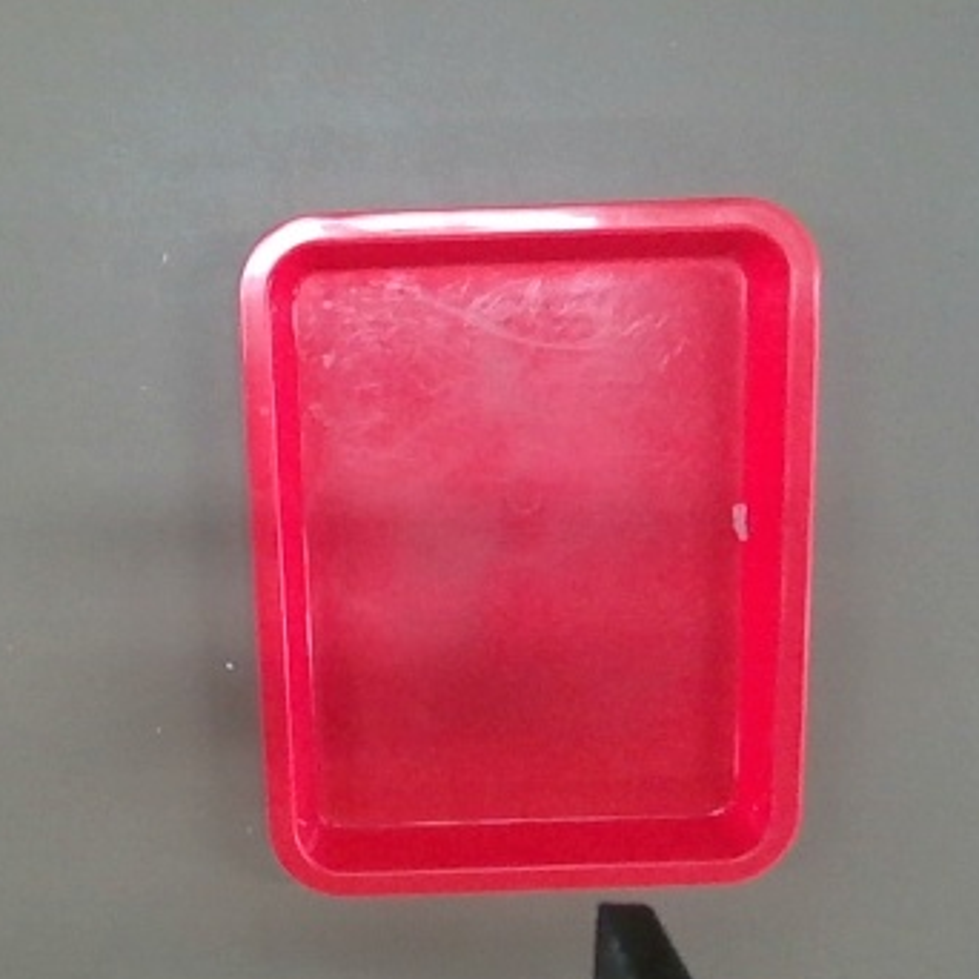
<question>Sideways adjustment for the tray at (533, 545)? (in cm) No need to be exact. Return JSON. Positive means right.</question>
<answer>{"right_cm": 10}</answer>
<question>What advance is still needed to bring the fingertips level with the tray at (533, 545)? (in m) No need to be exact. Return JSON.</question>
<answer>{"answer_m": 0.39}</answer>
